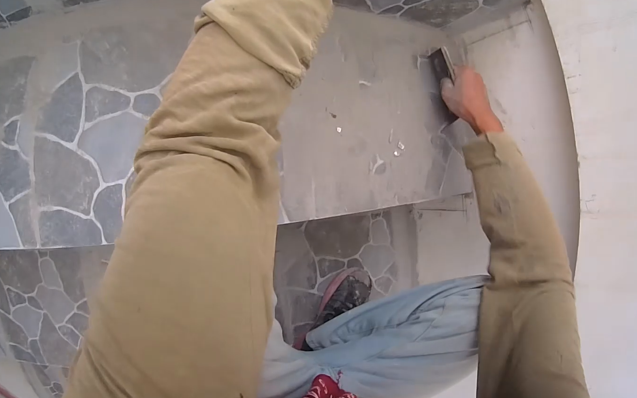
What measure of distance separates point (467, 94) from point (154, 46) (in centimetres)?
44.2

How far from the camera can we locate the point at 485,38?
44.1cm

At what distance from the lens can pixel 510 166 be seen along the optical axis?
328mm

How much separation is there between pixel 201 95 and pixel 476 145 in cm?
37.5

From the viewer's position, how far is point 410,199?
481 mm

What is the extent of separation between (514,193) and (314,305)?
1.629 ft

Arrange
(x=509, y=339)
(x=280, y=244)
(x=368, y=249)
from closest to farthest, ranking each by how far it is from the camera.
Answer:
(x=509, y=339) < (x=280, y=244) < (x=368, y=249)

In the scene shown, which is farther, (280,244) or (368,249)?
(368,249)

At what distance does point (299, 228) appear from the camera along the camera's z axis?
2.111ft

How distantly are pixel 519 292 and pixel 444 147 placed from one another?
32.1 centimetres

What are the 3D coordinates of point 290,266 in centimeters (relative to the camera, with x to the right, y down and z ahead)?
(-6.3, 15.1, 63.7)

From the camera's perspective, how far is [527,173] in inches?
12.33

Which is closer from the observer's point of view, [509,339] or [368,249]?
[509,339]

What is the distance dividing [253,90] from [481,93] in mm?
379

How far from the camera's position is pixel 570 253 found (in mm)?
323

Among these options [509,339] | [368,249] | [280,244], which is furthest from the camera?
[368,249]

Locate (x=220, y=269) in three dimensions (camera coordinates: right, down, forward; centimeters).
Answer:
(-4.6, 3.3, 12.7)

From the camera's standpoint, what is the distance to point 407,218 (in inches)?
29.53

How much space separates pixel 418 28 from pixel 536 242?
45.3 centimetres

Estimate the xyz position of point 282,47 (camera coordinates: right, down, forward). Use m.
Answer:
(-0.024, -0.095, 0.164)

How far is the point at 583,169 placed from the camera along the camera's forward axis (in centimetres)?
28.8

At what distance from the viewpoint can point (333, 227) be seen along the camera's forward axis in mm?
672

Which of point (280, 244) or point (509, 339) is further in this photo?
point (280, 244)
